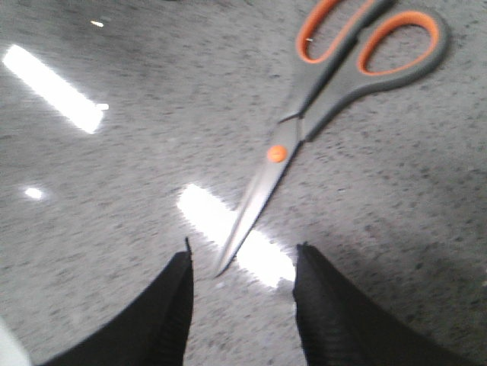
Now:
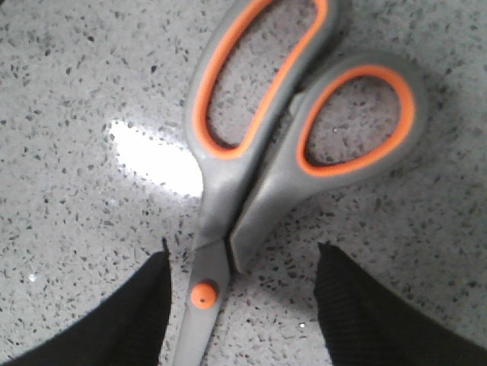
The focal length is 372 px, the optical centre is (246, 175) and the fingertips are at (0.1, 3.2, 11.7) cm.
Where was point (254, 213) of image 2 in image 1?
[322, 99]
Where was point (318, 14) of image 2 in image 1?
out of view
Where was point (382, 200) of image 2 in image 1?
[413, 105]
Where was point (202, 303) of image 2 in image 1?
[275, 160]
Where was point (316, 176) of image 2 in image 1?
[367, 76]
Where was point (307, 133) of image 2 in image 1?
[366, 52]
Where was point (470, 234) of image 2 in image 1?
[476, 133]
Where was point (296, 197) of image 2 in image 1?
[352, 89]
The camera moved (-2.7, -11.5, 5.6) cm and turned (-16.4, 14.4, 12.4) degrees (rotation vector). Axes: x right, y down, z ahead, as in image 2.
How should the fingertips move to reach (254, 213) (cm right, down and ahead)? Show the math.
In image 1: (322, 99)
Lens distortion: small
With the camera's turn undone = (322, 99) rotated by (16.4, -14.4, -12.4) degrees = (199, -26)
Parallax in y = -26 - 213 = -239 px
Pixels from centre = -26 - 175 = -201 px
Depth = (focal length × move down - pixels from centre × move ahead) / parallax = (372 × (-11.5) - (-201) × 5.6) / (-239) = (-4278 - (-1125.6)) / (-239) = -3152.4 / (-239) = 13.2 cm
Right of the camera = (x - centre x) × depth / focal length = (254 - 246) × 13.2 / 372 = 0.3 cm
Down from the camera = (y - centre y) × depth / focal length = (213 - 175) × 13.2 / 372 = 1.3 cm
Offset = (right, down, depth) - fingertips = (0.3, 1.3, 13.2) - (0.1, 3.2, 11.7) = (0.2, -1.9, 1.5) cm
Would the fingertips close on that exact spot? no
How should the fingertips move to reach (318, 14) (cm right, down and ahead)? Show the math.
In image 1: out of view, so can't triangulate
Depth by eye ≈ 11.7 cm
Right of the camera = (x - centre x) × depth / focal length = (318 - 246) × 11.7 / 372 = 2.3 cm
Down from the camera = (y - centre y) × depth / focal length = (14 - 175) × 11.7 / 372 = -5.1 cm
Offset = (right, down, depth) - fingertips = (2.3, -5.1, 11.7) - (0.1, 3.2, 11.7) = (2.2, -8.3, 0.0) cm
Would the fingertips close on that exact spot? no
